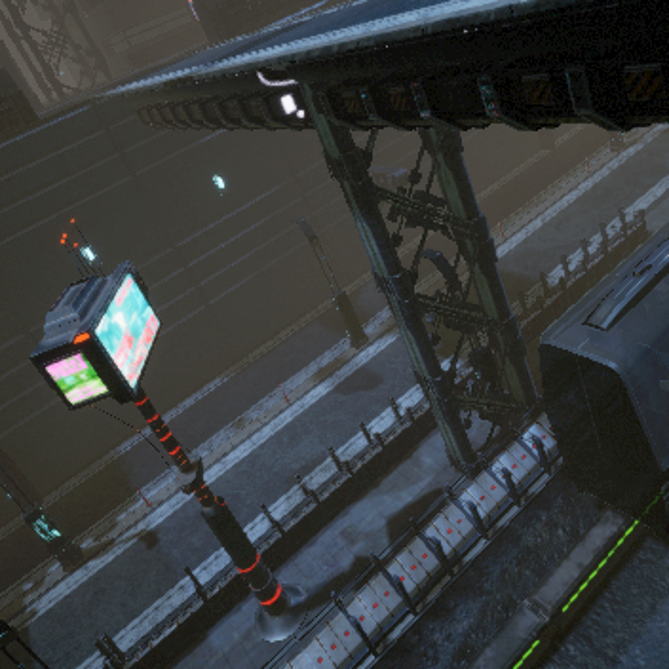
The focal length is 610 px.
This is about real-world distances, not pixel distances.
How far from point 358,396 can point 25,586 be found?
474 inches

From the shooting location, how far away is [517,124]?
7487 mm

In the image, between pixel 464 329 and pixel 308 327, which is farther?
pixel 308 327

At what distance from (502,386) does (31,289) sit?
16.6 m

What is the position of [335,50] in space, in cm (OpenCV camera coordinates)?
(1, -374, 753)

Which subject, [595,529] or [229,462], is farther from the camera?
[229,462]

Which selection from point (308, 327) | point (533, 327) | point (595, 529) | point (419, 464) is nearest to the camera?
point (595, 529)

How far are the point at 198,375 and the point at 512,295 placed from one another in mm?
13338

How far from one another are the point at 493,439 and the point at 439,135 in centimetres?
903

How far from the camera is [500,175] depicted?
1278 inches

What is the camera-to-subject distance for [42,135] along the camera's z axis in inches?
806

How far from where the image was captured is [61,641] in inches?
723

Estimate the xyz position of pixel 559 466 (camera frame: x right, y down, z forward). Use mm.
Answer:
(5867, 3307, 16195)

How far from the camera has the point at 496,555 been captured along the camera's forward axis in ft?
50.4

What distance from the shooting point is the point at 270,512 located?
19054 millimetres

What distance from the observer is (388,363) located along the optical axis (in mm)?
22638

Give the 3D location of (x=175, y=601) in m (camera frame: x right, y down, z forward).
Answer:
(-4.26, 7.06, 17.82)

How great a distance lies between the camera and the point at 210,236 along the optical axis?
80.7 ft

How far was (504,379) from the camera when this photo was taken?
17.8 metres

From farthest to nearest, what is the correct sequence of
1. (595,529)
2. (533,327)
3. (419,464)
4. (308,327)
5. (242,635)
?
(308,327) > (533,327) > (419,464) > (242,635) > (595,529)

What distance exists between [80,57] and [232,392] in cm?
2253

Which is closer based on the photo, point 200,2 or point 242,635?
point 242,635

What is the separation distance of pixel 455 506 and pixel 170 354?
46.7 feet
